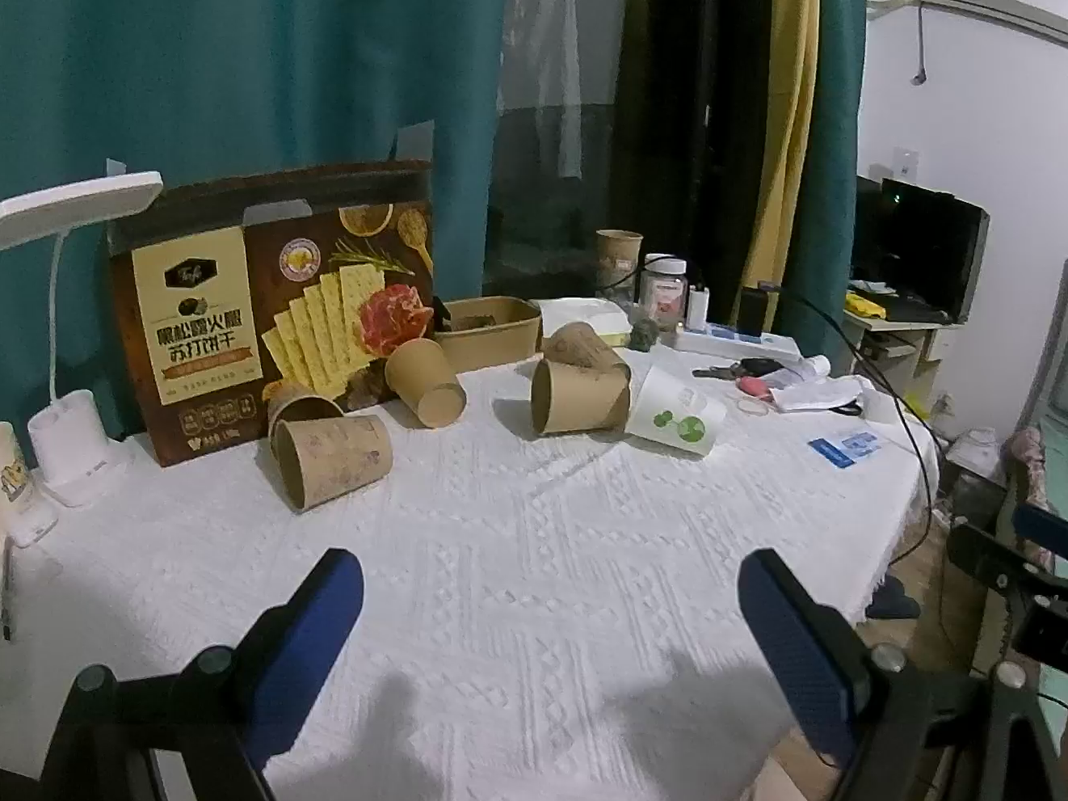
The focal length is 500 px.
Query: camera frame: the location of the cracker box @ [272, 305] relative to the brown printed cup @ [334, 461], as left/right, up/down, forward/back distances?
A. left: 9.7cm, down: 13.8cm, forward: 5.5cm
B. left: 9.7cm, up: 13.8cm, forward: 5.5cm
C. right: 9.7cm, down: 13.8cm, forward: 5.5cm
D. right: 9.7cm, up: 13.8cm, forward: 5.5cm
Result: B.
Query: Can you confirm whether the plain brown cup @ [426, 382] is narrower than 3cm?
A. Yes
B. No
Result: B.
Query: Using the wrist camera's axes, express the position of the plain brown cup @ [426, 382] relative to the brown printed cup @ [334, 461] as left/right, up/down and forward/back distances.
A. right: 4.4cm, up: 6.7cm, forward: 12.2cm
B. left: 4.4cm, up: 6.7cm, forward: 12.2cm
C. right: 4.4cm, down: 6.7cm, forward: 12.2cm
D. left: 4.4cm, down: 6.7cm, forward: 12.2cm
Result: A.
